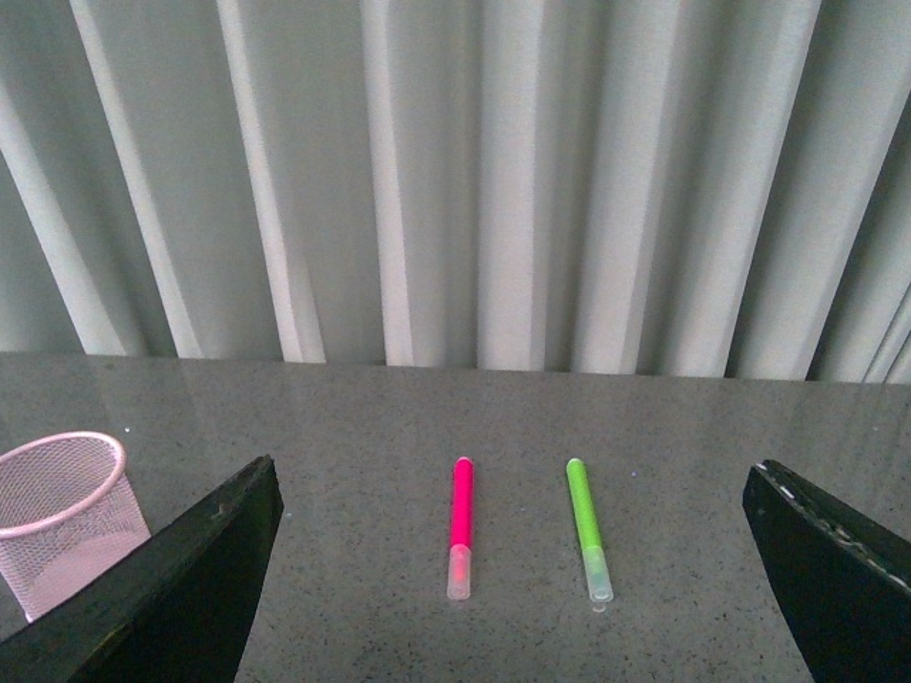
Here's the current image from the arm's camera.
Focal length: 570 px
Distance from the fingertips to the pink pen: 34.3 cm.
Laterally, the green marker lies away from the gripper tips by 8.6 cm right.
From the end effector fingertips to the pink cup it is 29.9 cm.
